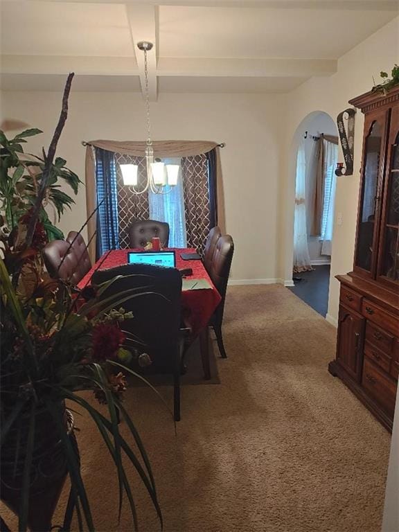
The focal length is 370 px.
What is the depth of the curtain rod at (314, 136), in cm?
644.9
